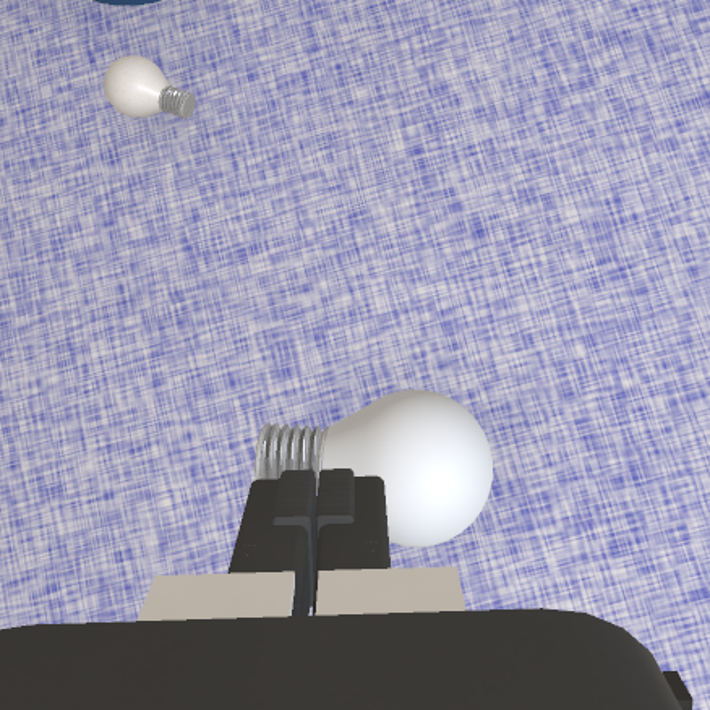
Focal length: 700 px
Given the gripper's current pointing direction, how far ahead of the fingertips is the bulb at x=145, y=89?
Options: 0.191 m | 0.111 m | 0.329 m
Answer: 0.191 m
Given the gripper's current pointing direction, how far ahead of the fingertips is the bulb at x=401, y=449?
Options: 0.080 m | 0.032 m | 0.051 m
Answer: 0.080 m
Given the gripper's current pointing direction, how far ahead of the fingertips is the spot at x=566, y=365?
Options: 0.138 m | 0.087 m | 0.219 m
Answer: 0.138 m
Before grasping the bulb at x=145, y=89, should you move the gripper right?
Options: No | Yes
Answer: No
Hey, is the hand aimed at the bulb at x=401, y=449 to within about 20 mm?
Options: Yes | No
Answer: No
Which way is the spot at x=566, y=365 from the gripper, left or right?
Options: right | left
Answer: right
